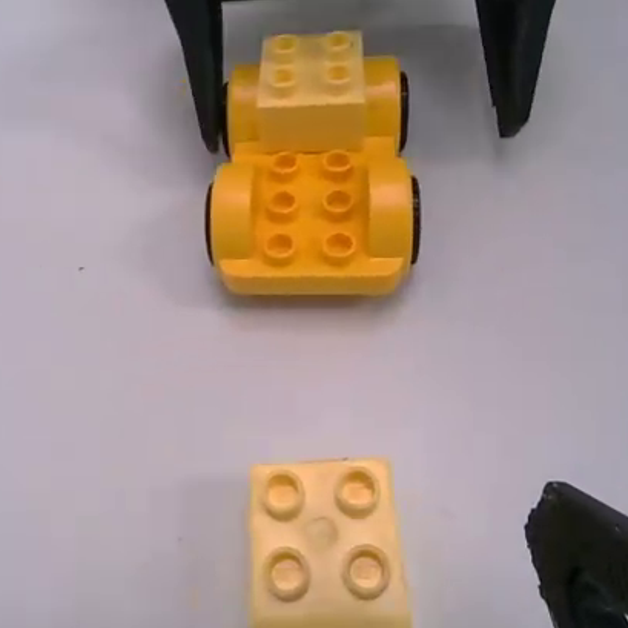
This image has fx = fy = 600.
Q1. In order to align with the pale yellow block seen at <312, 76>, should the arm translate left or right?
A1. Pretty sure it's right.

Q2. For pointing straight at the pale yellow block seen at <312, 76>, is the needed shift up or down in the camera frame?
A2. Up, in the camera frame.

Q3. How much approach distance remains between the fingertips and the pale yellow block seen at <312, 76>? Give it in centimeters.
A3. 12.3 centimetres ahead.

